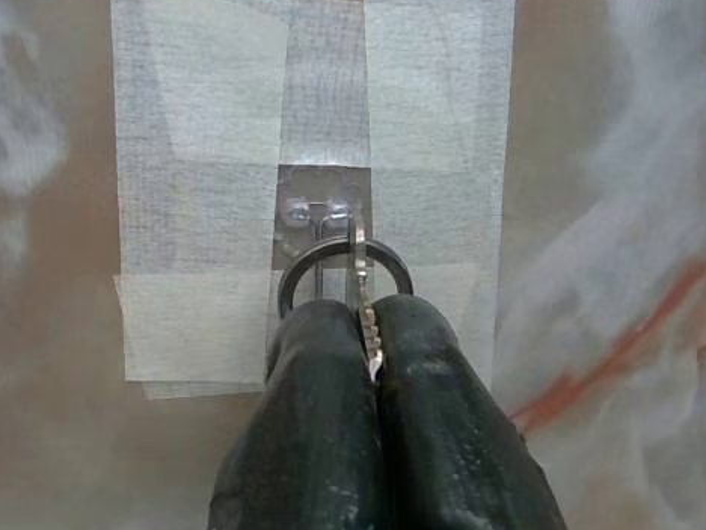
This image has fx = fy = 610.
- Along the viewing direction, how far away is point <103, 320>, in cm? Don't use digits.
- Fourteen centimetres
- How far is point <243, 298> from where the picture was taken, in cm? Don't use digits.
- Fourteen centimetres
- Point <217, 400> from point <635, 305>, distance, in cm? Don't use digits.
- Twelve centimetres
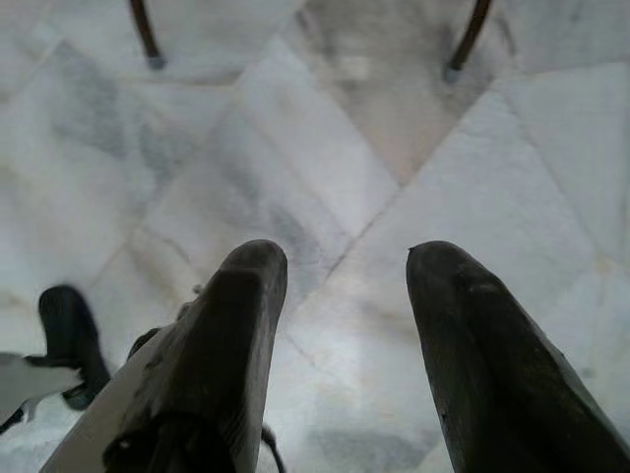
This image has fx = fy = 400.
- Along the viewing direction, how far away is point <276, 154>, in cm? Don't use digits.
- Sixty-three centimetres
- How far is point <404, 34> from where the picture was taken, in cm? Don't use digits.
- Sixty-three centimetres
- Point <29, 258> from point <153, 214>, distance, in cm? Don't use digits.
- Twenty centimetres
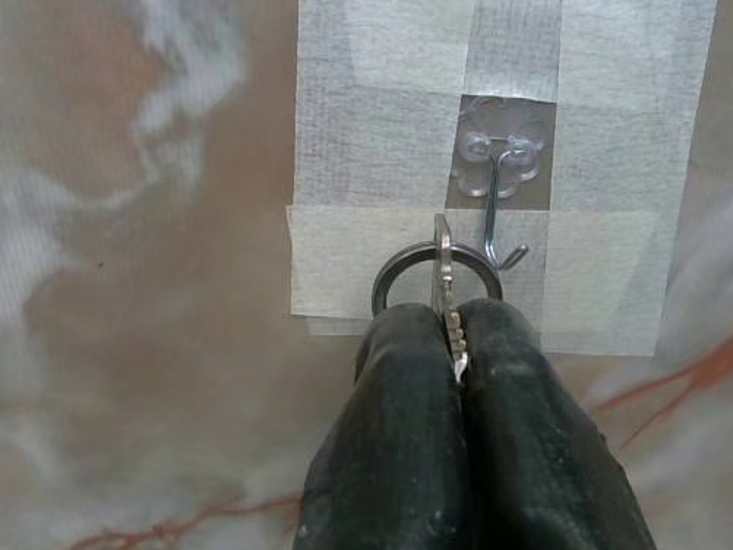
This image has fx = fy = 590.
- Along the viewing direction, how far away is point <597, 168>, in cm? Don't use digits.
- Thirteen centimetres
- How far is point <98, 179> from where the picture was taken, in cm? Don't use digits.
- Thirteen centimetres
- Point <291, 66> from point <98, 179>, distance, in cm? Don't use digits.
- Five centimetres
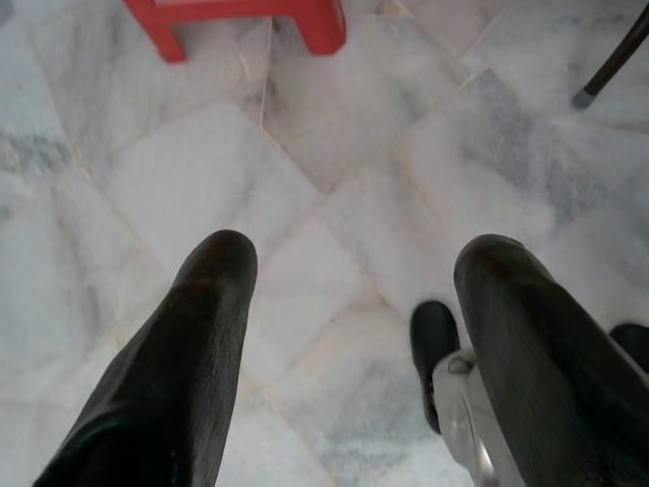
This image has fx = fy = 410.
- Along the viewing direction, how far away is point <229, 114>, in cm? Don't use digits.
- Seventy-one centimetres
- How far is point <445, 186> from where the picture was taken, in cm? Don't use digits.
- Sixty-four centimetres
- Point <229, 114> from point <335, 269>, distance, in cm? Don't use digits.
- Thirty-three centimetres
